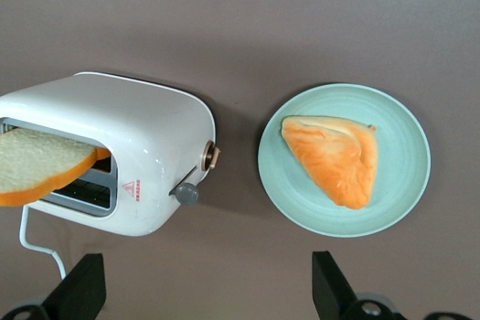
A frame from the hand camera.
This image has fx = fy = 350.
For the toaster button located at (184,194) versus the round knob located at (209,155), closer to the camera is the toaster button.
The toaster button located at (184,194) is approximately 23mm in width.
